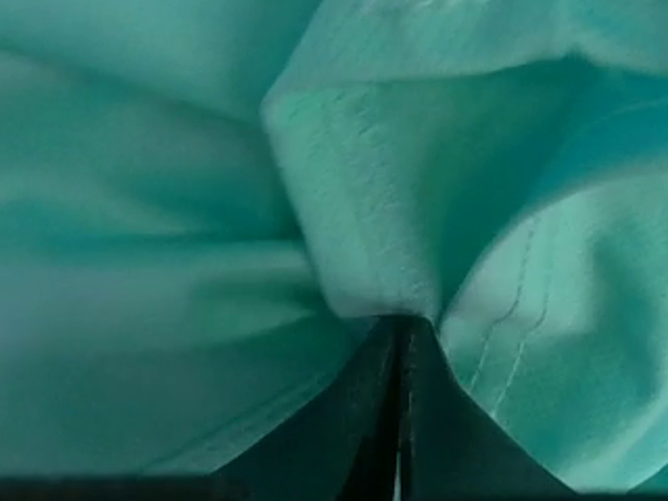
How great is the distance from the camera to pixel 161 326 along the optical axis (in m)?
0.153

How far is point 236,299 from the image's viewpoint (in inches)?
6.26

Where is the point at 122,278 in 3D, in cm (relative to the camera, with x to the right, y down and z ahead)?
(-3.7, 0.5, 14.9)

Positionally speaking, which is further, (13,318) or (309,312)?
(309,312)

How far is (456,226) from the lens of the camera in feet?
0.518

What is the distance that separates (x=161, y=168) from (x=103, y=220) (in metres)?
0.014

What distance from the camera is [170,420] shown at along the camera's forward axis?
15.4 centimetres

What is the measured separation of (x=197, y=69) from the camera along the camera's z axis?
0.148m

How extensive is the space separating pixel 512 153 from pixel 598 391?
51mm

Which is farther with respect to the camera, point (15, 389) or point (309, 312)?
point (309, 312)

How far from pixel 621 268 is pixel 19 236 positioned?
11.1cm

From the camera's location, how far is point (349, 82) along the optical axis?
0.451 ft

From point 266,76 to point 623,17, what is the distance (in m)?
0.066

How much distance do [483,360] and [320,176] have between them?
49 millimetres

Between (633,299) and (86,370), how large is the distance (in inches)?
4.11

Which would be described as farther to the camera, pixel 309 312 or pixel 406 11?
pixel 309 312

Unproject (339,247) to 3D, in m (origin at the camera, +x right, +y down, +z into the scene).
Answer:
(0.001, -0.001, 0.149)

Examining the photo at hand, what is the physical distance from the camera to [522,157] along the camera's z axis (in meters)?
0.158

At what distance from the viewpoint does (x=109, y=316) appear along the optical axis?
0.149 meters

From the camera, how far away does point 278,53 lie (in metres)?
0.155

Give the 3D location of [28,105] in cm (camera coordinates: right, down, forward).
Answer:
(-5.0, -2.4, 14.0)
